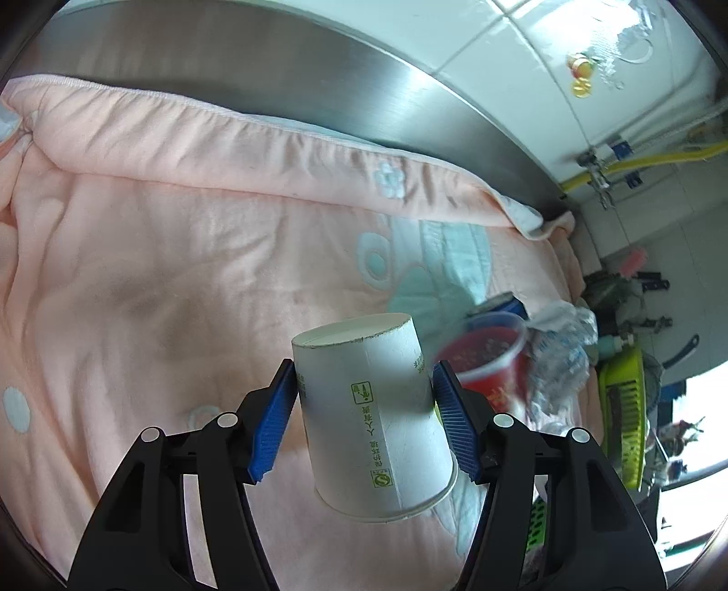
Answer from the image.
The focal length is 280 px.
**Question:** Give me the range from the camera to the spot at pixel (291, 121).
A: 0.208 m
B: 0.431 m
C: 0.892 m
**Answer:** A

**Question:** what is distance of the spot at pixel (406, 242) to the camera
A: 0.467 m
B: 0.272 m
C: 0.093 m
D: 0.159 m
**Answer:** B

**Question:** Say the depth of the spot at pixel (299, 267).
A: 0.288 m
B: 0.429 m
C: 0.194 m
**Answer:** C

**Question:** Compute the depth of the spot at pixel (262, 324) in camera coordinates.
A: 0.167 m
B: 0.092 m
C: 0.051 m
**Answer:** A

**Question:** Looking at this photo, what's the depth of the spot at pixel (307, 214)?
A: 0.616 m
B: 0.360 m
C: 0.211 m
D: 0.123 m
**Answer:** C

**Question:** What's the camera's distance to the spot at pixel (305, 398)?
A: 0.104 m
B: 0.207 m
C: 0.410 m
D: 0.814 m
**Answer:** A

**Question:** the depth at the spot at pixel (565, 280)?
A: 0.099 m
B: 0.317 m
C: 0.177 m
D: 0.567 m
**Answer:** D

